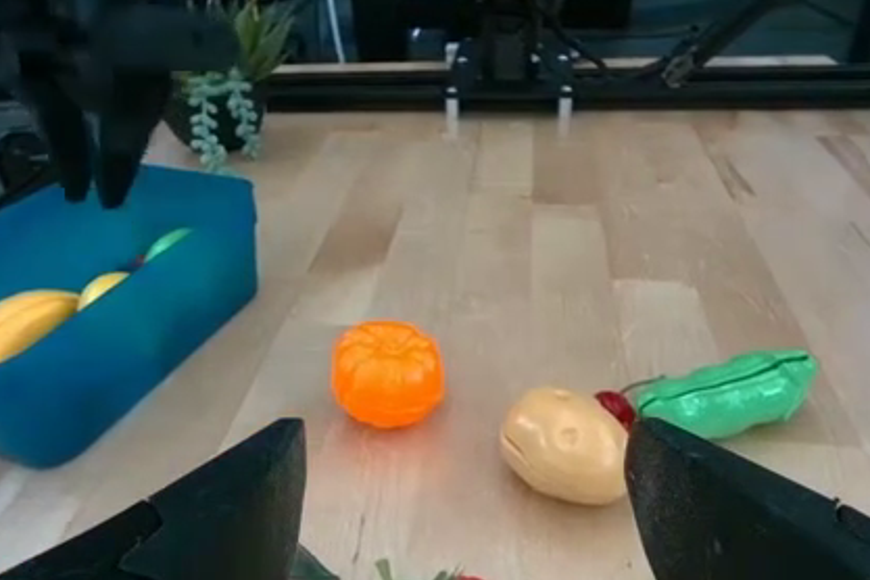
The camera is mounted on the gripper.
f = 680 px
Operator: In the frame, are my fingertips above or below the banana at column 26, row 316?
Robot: Below.
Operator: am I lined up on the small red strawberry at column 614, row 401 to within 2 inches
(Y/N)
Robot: N.
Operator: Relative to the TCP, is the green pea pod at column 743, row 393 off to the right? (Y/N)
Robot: Y.
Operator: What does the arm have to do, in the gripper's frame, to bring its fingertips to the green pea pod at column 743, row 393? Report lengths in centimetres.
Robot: Right: 13.0 centimetres, down: 6.2 centimetres, forward: 15.9 centimetres.
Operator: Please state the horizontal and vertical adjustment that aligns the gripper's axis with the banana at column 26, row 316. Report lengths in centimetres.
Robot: Left: 21.0 centimetres, down: 5.5 centimetres.
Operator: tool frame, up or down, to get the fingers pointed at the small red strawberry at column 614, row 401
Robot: Down.
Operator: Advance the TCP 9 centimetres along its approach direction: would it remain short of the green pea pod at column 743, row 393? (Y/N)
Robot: Y.
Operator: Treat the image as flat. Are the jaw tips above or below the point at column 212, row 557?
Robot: Above.
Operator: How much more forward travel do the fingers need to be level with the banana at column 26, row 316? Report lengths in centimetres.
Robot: 23.8 centimetres.
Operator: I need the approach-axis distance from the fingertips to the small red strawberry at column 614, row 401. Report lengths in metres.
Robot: 0.167 metres.
